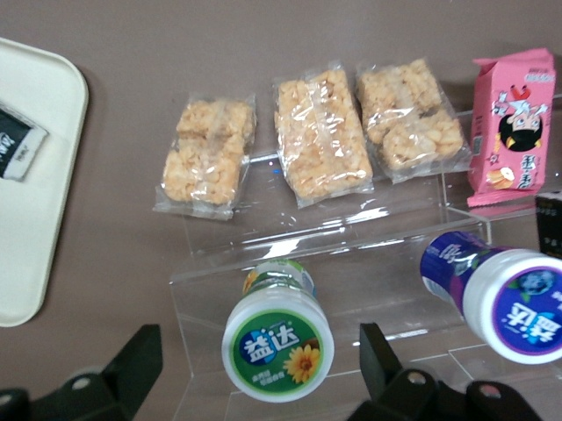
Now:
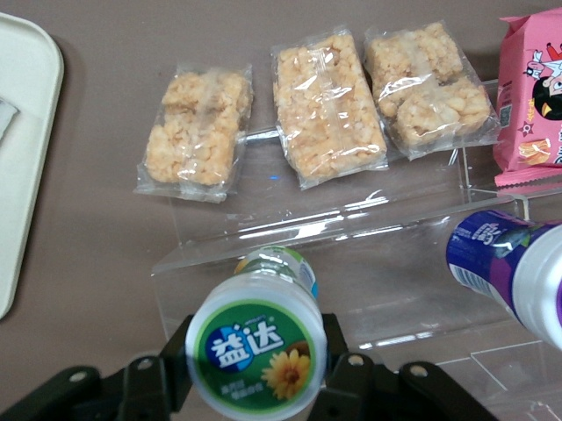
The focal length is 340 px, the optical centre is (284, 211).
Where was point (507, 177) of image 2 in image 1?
[478, 199]
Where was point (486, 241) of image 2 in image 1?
[449, 260]
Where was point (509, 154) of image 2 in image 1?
[479, 180]
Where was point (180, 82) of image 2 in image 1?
[192, 112]
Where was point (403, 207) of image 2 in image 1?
[388, 223]
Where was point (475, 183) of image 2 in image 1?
[453, 201]
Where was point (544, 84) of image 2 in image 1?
[508, 121]
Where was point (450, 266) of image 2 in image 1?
[423, 278]
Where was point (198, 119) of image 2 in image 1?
[208, 146]
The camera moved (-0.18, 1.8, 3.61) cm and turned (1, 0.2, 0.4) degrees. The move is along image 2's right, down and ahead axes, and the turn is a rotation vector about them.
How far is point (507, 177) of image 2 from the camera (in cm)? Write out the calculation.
Same point in image 1: (478, 199)
Lens distortion: small
Without the rotation = (478, 199) rotated by (-1, -0.2, -0.4) degrees = (476, 204)
Shift in x = 476 - 507 = -31 px
Pixels from centre = 476 - 284 = 192 px
Depth = (focal length * move right - pixels from centre * move ahead) / shift = (340 * (-0.18) - 192 * 3.61) / (-31) = (-61.2 - 693.12) / (-31) = -754.32 / (-31) = 24.3 cm
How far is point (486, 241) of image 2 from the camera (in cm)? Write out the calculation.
Same point in image 1: (449, 260)
Lens distortion: small
Without the rotation = (449, 260) rotated by (-1, -0.2, -0.4) degrees = (448, 265)
Shift in x = 448 - 486 = -38 px
Pixels from centre = 448 - 284 = 164 px
Depth = (focal length * move right - pixels from centre * move ahead) / shift = (340 * (-0.18) - 164 * 3.61) / (-38) = (-61.2 - 592.04) / (-38) = -653.24 / (-38) = 17.2 cm
